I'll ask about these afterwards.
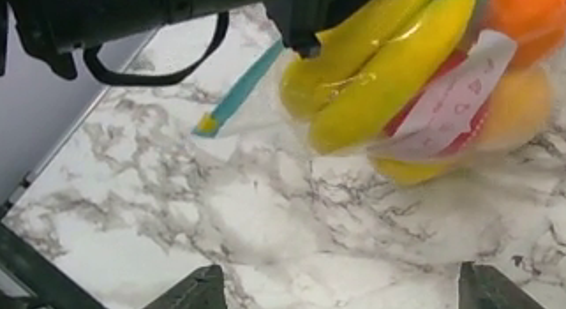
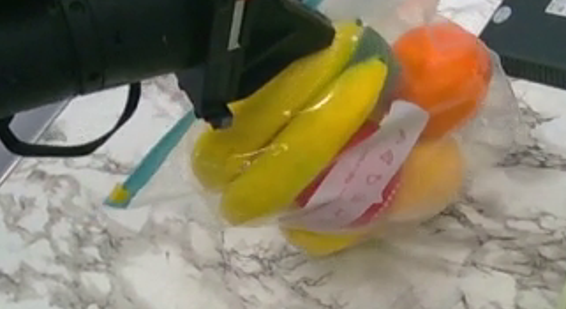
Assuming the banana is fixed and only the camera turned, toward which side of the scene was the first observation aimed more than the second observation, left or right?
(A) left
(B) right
(A) left
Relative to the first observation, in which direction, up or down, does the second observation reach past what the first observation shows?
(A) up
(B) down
(A) up
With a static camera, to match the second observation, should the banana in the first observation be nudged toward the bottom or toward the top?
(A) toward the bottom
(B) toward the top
(A) toward the bottom
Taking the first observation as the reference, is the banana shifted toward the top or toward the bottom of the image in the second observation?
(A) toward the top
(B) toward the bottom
(B) toward the bottom
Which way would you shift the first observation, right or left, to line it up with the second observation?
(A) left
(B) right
(A) left
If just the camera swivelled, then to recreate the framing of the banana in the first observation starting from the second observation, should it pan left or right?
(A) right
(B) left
(B) left
